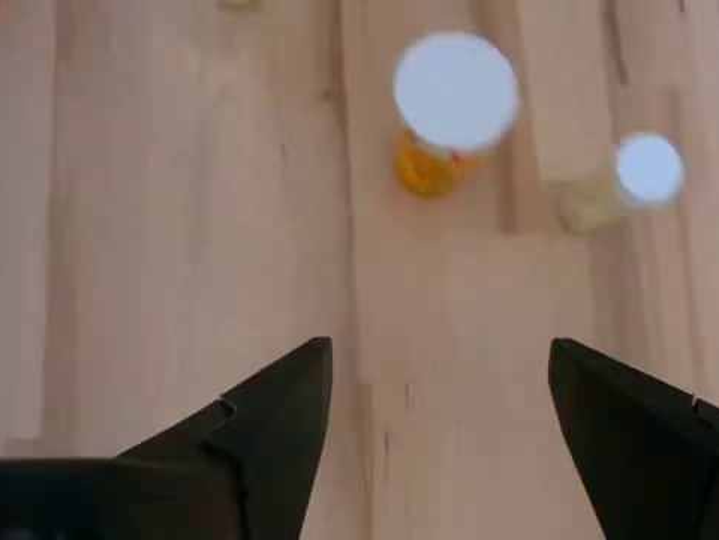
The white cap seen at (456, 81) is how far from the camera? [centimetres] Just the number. 17.2
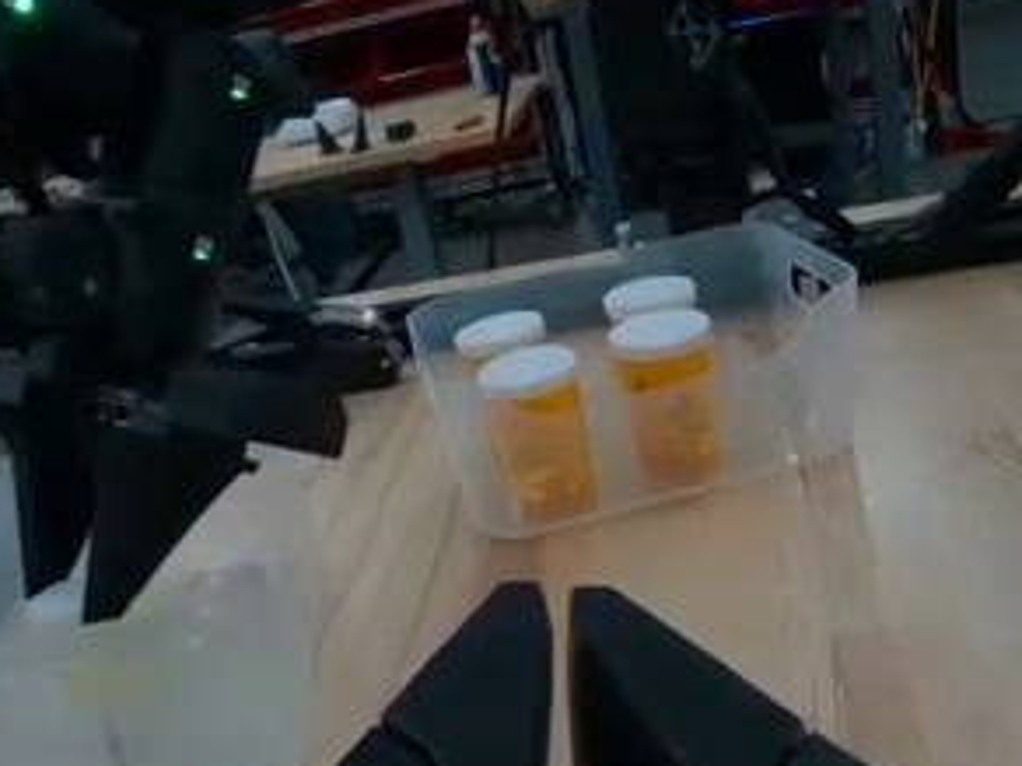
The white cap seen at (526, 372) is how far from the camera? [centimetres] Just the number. 50.9
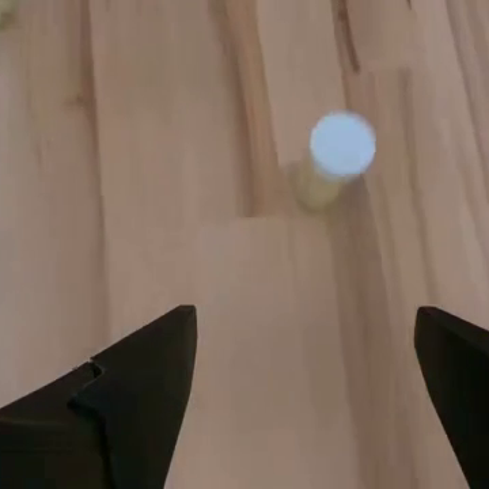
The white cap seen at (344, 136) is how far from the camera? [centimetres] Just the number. 17.5
